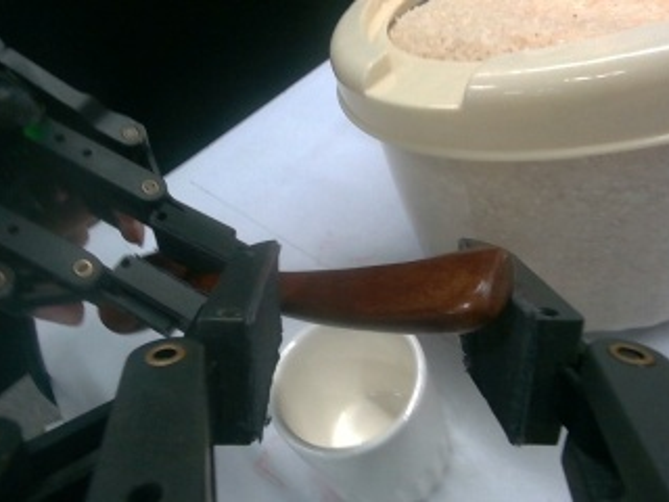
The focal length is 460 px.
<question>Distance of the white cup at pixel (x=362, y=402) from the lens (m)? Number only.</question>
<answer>0.226</answer>
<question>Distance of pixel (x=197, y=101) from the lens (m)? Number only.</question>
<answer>1.107</answer>
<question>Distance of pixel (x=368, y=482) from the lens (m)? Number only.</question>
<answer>0.168</answer>
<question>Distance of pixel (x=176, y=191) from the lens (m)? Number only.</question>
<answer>0.486</answer>
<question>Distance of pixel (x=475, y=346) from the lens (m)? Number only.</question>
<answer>0.094</answer>
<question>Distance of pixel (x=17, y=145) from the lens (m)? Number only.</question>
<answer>0.145</answer>
